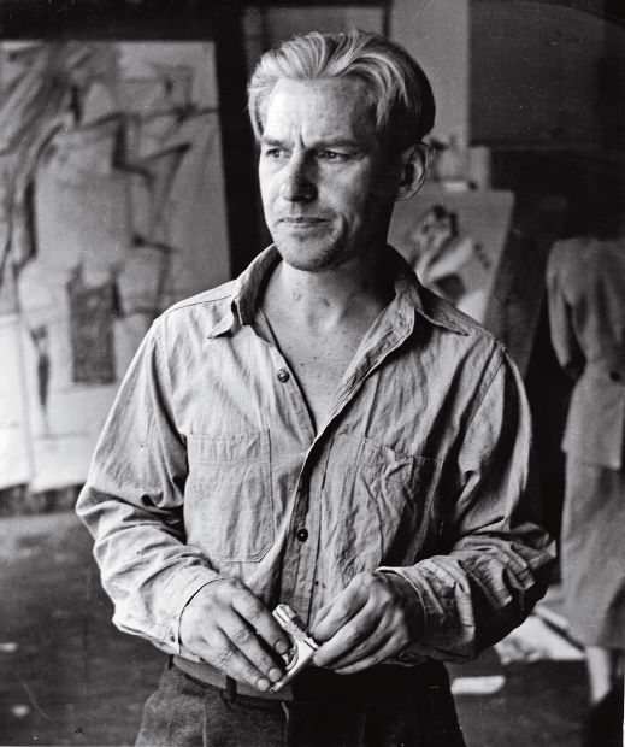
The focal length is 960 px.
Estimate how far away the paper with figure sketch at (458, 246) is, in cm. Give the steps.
Endpoints: (506, 191), (477, 321)
True size ≈ 25.9 cm
Size in pixels = √((506 − 477)² + (321 − 191)²) = 133 px
Depth = focal length × true size / size in pixels = 960 × 25.9 / 133 = 186.9 cm
